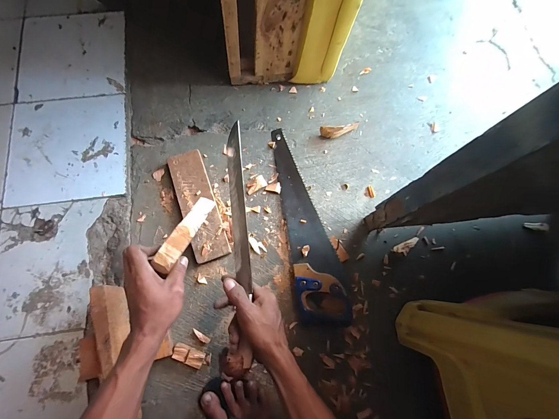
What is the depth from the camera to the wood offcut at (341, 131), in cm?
70.3
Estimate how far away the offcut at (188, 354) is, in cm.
56.5
